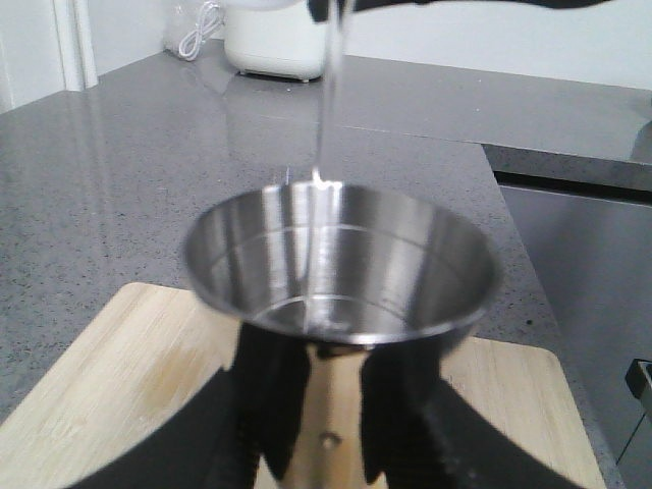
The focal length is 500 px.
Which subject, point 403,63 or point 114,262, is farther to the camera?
point 403,63

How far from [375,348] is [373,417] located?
0.065ft

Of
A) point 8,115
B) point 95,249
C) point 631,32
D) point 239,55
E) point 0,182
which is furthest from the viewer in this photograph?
point 631,32

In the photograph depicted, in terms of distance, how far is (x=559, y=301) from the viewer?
83.6 centimetres

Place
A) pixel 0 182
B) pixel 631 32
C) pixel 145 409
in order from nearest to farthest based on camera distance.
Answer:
pixel 145 409, pixel 0 182, pixel 631 32

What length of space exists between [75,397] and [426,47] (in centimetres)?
114.2

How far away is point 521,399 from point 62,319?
278 millimetres

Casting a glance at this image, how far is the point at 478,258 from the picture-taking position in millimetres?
99

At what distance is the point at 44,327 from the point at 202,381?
122mm

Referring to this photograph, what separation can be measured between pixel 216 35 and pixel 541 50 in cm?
77.0

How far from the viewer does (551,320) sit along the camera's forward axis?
368 mm

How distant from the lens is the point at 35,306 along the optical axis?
1.083ft

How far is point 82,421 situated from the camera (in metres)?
0.24

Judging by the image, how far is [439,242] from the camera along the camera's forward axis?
11.1 centimetres

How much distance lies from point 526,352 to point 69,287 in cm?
30.3

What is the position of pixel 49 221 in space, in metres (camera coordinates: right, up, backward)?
(-0.233, 0.002, -0.426)

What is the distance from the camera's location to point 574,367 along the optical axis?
1.072ft

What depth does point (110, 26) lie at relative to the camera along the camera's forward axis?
86.1 centimetres

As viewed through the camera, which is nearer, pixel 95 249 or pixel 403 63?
pixel 95 249

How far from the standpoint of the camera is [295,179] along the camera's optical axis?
550mm

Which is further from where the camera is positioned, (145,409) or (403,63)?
(403,63)

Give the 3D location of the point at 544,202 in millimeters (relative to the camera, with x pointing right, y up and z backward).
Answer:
(327, 33, -758)

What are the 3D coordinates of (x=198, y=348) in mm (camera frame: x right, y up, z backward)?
(-72, -70, -283)
